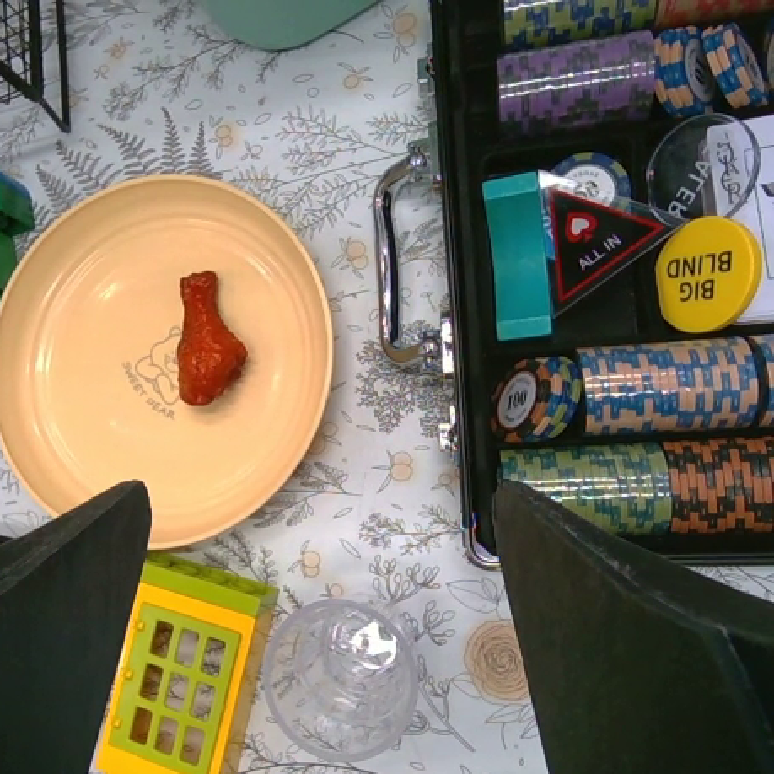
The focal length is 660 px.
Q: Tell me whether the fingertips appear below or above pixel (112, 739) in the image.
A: above
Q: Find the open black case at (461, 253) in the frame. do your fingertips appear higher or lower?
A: lower
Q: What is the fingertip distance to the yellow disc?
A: 225 millimeters
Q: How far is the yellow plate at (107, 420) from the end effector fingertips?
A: 256 millimeters
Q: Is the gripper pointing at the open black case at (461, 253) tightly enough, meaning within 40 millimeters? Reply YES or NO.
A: NO
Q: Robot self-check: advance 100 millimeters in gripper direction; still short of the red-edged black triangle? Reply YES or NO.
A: YES
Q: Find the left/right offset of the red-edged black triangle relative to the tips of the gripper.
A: right by 128 millimeters
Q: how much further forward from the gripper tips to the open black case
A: 171 millimeters
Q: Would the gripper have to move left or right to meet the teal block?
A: right
